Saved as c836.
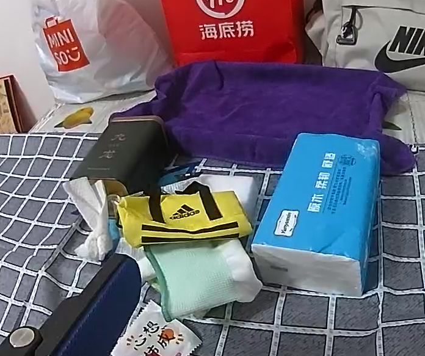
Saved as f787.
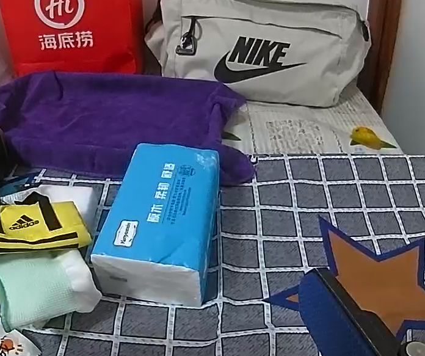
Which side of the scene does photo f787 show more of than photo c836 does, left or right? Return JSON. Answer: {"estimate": "right"}
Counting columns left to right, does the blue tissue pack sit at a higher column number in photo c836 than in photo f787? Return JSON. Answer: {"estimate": "yes"}
